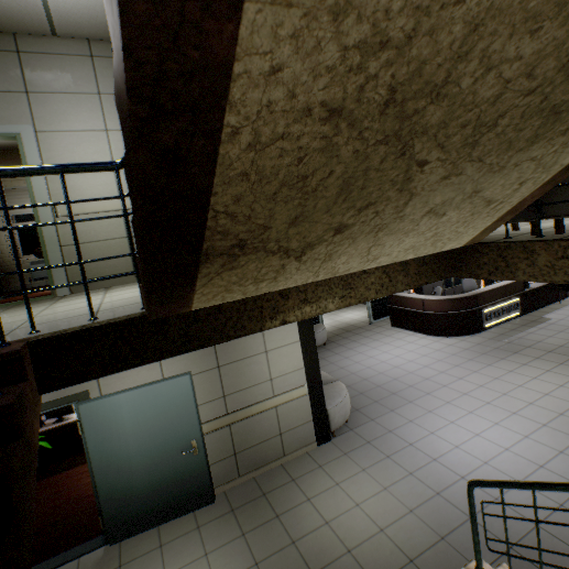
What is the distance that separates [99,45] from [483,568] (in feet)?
25.1

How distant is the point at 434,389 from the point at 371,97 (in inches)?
310

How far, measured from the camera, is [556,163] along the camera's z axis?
2028 mm

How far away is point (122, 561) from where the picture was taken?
4.81 m

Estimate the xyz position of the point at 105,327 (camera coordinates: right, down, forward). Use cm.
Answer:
(-103, 24, 207)

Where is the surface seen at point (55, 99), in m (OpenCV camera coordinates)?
(-2.95, -2.40, 4.46)

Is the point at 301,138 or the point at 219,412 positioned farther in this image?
the point at 219,412

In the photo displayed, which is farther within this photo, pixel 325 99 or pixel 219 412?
pixel 219 412

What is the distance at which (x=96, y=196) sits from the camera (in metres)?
4.74

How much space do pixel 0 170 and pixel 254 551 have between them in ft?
16.1

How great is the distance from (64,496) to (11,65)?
6.67m

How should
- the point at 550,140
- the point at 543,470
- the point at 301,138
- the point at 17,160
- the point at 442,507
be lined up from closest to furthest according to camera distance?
1. the point at 301,138
2. the point at 550,140
3. the point at 442,507
4. the point at 543,470
5. the point at 17,160

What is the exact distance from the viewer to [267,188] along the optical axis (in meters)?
1.25

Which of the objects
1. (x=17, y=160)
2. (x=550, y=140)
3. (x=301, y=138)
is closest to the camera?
(x=301, y=138)

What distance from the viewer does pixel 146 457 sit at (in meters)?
5.12

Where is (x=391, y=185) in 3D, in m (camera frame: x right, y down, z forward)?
(0.48, -0.45, 1.55)

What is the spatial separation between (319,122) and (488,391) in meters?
7.91

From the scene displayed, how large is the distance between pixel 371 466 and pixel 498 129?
557cm

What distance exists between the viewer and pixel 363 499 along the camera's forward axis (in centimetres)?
512

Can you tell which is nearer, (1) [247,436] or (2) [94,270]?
(2) [94,270]

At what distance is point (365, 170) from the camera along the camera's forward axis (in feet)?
4.49

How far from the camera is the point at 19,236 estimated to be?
8.61 metres

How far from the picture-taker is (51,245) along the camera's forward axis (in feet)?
15.0
